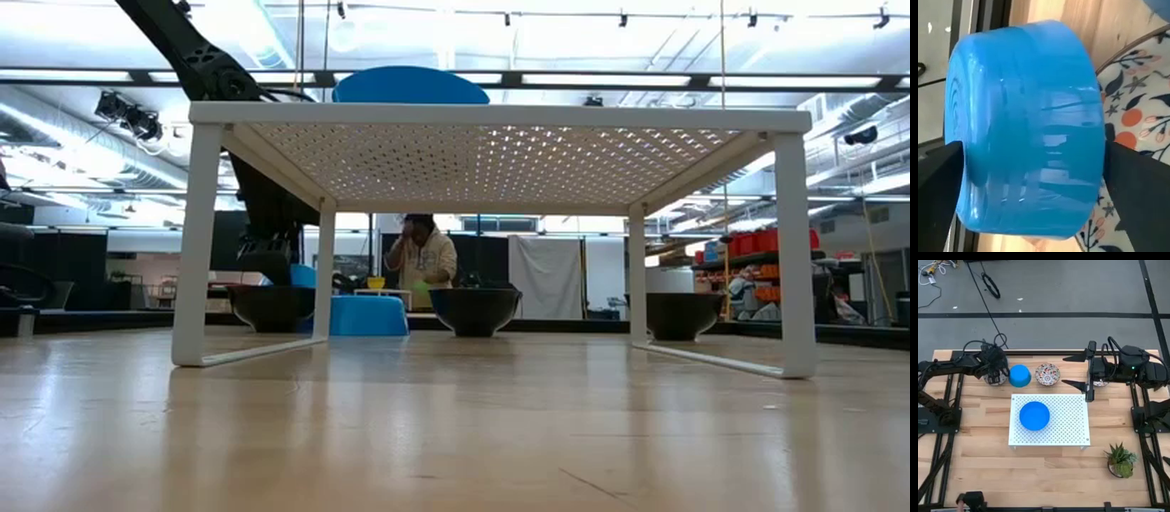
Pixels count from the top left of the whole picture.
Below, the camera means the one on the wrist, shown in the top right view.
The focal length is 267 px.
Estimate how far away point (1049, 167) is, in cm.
9.3
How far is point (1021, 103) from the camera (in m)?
0.09
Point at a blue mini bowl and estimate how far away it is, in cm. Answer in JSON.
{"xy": [1024, 126], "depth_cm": 9.2}
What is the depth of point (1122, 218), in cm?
9.1
